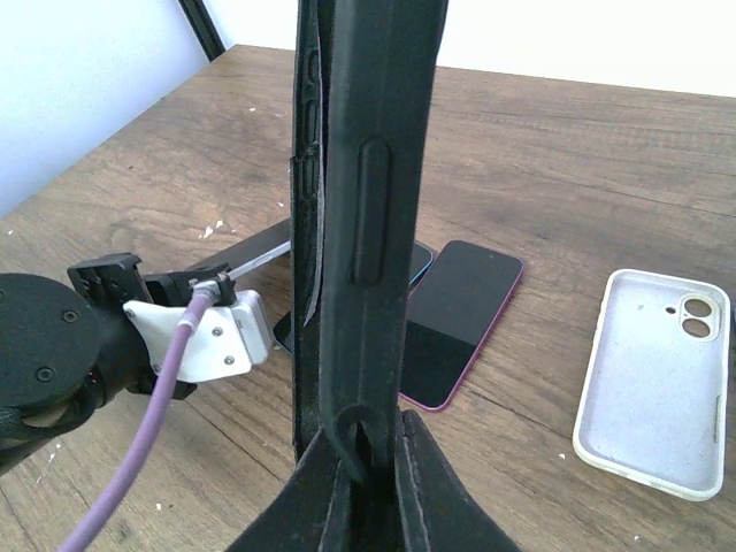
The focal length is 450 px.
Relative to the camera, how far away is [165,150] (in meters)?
0.643

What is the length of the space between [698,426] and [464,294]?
0.562ft

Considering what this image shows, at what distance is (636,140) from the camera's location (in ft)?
1.434

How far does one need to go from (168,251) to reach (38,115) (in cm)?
40.2

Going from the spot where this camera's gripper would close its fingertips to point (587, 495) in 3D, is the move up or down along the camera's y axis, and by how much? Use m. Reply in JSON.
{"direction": "down", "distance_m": 0.096}

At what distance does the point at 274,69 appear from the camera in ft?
2.379

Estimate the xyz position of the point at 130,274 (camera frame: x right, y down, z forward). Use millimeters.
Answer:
(-139, -1, 264)

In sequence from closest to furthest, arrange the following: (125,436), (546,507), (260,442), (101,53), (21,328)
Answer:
1. (21,328)
2. (546,507)
3. (260,442)
4. (125,436)
5. (101,53)

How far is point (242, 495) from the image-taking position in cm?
31.2

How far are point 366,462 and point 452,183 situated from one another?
0.420 m

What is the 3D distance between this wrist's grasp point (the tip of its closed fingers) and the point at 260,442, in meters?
0.267

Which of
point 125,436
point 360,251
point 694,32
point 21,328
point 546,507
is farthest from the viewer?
point 694,32

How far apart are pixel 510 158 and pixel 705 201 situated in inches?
6.85

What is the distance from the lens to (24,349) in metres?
0.174

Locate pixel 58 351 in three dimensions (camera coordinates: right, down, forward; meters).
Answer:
(-0.126, 0.031, 0.182)

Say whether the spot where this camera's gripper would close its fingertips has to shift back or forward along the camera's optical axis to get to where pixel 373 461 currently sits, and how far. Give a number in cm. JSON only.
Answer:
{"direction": "back", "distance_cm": 2.7}

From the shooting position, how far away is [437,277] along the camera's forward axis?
0.378m

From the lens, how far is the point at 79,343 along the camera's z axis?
189mm

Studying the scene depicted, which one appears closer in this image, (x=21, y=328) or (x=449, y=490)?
(x=449, y=490)

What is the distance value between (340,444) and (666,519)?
0.274 metres

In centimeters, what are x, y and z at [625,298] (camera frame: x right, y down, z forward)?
(19.4, 1.7, 33.3)

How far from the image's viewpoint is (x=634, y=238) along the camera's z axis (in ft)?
1.206

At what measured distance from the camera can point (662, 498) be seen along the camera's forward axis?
0.254 meters

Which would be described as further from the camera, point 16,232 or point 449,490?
point 16,232

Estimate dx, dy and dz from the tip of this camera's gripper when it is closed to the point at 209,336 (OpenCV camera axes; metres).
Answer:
(-0.091, 0.000, 0.161)

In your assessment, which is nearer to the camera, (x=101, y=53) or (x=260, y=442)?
(x=260, y=442)

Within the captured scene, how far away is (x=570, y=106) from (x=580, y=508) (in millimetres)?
413
